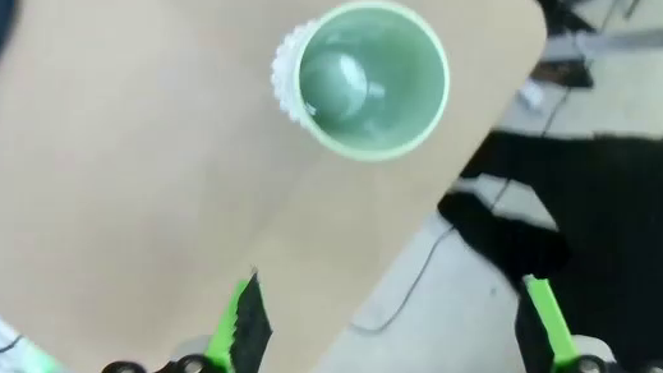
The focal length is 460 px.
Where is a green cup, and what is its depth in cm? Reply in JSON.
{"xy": [372, 77], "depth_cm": 39.4}
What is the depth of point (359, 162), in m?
0.41
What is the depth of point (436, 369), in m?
1.50
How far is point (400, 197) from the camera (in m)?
0.43
